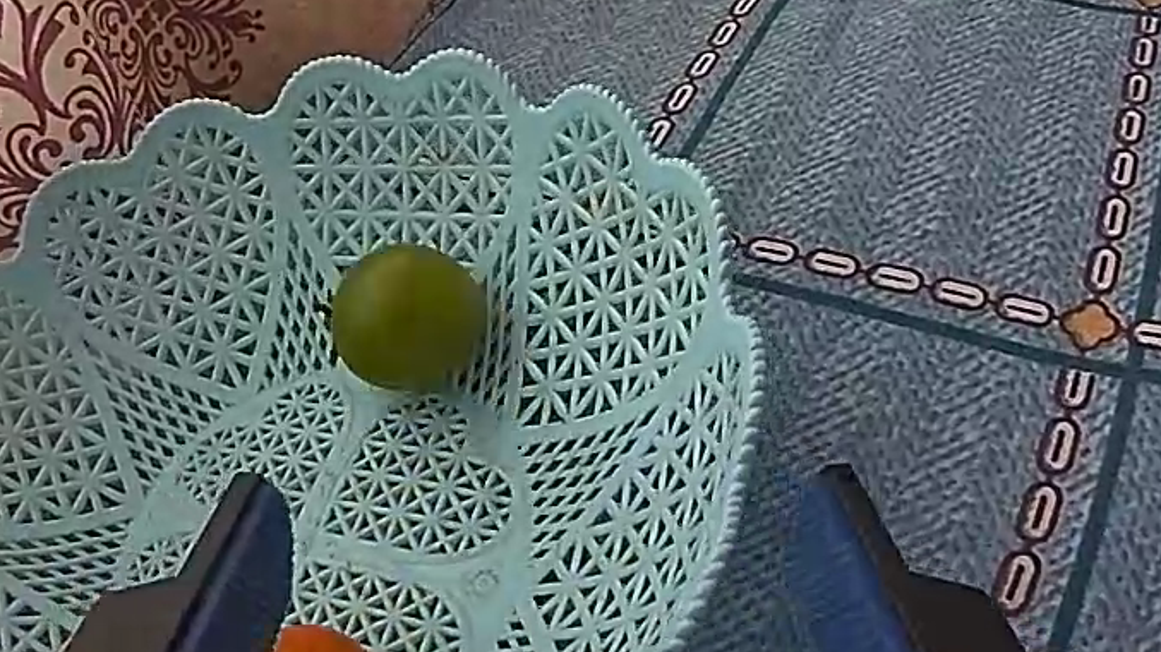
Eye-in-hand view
Grasp planning: width of the green fruit at (403, 306)? (Unit: meters)
Answer: 0.035 m.
Where along the depth axis is the green fruit at (403, 306), counting from the camera? (Unit: meters)
Answer: 0.238 m.
